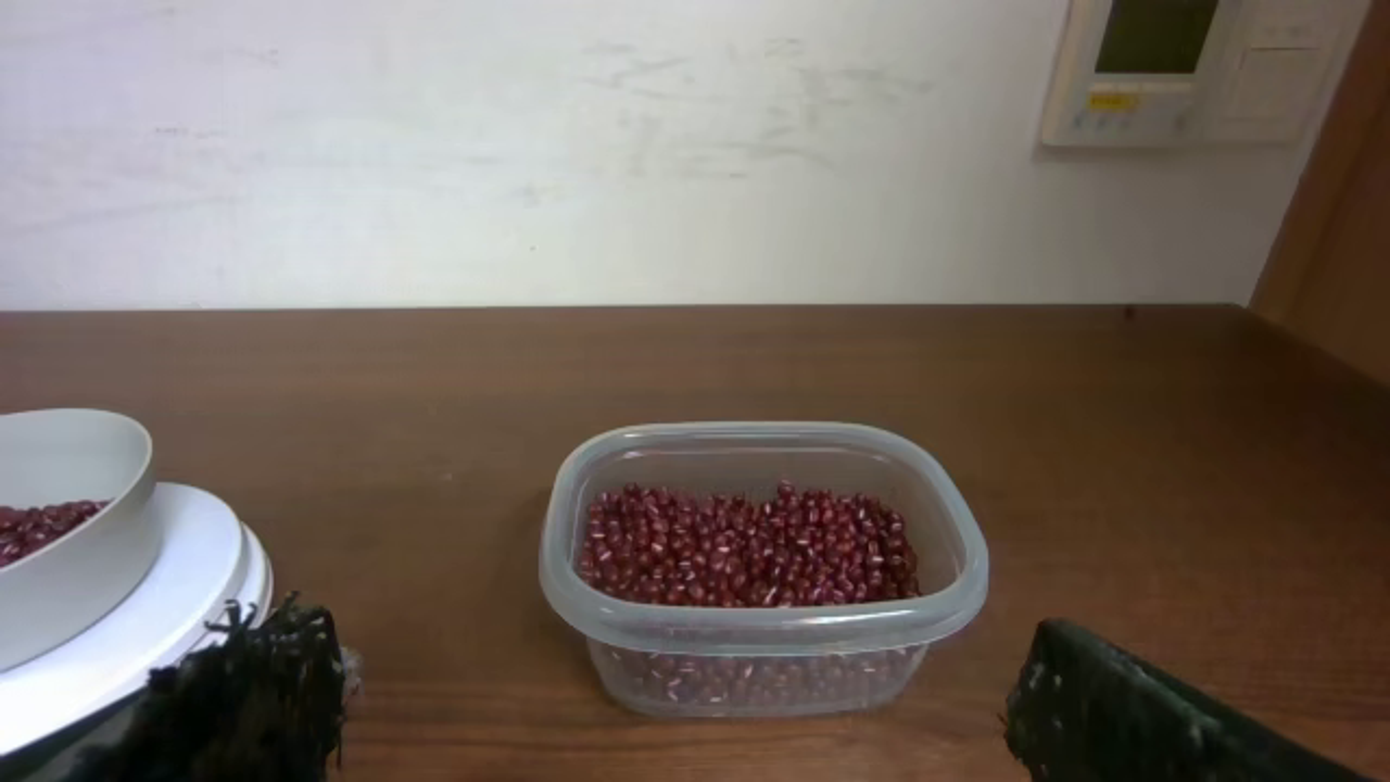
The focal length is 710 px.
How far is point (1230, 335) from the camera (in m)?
0.597
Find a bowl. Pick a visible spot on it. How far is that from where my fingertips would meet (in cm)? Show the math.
Where the fingertips would meet: at (687, 649), depth ≈ 9.5 cm
Bowl: at (702, 661), depth ≈ 24.5 cm
Ahead = object depth - fingertip depth = 24.5 - 9.5 = 15.0 cm
Right of the fingertips ≈ 0.5 cm
Down from the fingertips ≈ 5.9 cm
Distance = sqrt(ahead^2 + right^2 + down^2) = sqrt(15.0^2 + 0.5^2 + 5.9^2) = 16.1 cm
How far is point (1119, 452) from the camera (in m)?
0.439
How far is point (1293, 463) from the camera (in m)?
0.433
